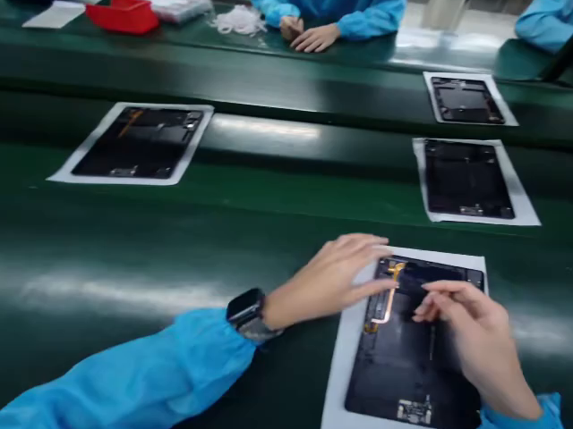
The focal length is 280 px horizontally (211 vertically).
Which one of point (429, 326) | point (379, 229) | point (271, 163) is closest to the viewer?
point (429, 326)

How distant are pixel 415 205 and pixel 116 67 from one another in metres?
0.860

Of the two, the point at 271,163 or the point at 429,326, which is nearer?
the point at 429,326

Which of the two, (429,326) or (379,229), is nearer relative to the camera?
(429,326)

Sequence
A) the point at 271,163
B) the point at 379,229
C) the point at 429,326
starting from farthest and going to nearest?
the point at 271,163 > the point at 379,229 > the point at 429,326

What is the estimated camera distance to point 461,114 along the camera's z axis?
21.57 inches

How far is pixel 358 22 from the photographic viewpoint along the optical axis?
0.738m

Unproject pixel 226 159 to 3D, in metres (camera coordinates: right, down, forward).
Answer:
(-0.103, -0.134, 0.547)

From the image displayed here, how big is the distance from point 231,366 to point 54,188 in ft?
1.527

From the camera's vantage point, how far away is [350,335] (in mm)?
340

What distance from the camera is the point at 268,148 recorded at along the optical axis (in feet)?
1.828

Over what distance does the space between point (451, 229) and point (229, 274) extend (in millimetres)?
341

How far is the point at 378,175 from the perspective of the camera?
0.482 metres

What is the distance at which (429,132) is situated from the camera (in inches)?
22.53

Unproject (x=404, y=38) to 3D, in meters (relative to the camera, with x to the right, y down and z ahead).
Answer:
(0.844, -1.689, 1.812)

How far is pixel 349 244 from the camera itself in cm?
32.8

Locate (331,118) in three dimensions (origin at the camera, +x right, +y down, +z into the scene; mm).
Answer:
(104, -291, 616)

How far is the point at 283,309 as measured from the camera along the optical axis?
0.932ft

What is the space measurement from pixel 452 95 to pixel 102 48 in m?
0.890

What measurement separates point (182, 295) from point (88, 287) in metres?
0.118

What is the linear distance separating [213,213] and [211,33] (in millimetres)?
761

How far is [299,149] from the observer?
1.800 feet
